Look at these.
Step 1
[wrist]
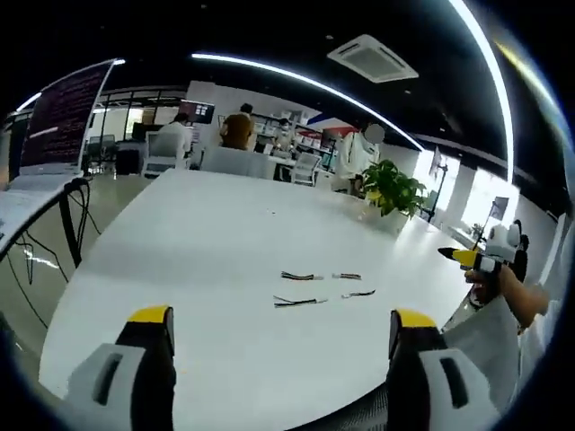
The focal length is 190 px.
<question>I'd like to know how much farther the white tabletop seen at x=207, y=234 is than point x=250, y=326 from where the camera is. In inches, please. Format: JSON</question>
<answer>{"result_in": 7.6}</answer>
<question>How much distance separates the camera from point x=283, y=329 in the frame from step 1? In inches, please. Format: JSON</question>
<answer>{"result_in": 9.7}</answer>
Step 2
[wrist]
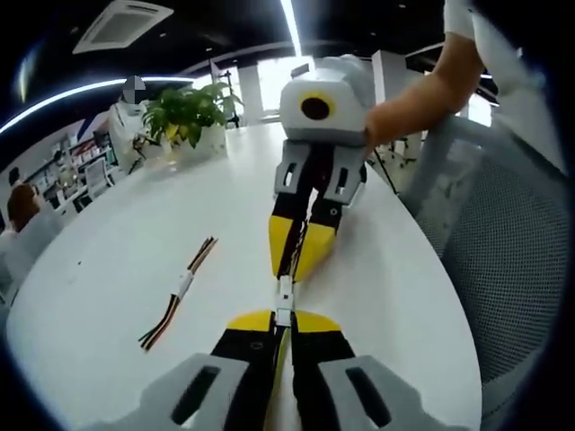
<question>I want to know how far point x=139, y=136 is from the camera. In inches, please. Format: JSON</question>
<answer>{"result_in": 36.3}</answer>
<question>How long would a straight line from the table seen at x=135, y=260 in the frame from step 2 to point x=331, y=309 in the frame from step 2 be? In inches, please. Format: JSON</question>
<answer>{"result_in": 10.3}</answer>
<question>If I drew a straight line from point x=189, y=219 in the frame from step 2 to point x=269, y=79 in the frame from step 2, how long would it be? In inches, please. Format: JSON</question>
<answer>{"result_in": 212.1}</answer>
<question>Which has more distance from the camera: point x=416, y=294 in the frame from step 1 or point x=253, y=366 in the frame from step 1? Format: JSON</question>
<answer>{"result": "point x=416, y=294 in the frame from step 1"}</answer>
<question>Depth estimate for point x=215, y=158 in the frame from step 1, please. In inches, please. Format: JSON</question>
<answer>{"result_in": 46.0}</answer>
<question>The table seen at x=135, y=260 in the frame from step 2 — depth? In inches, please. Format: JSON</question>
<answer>{"result_in": 8.1}</answer>
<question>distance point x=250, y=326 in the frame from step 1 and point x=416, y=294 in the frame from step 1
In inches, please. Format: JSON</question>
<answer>{"result_in": 16.8}</answer>
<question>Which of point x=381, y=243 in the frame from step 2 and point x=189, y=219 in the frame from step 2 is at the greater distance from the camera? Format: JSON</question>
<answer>{"result": "point x=189, y=219 in the frame from step 2"}</answer>
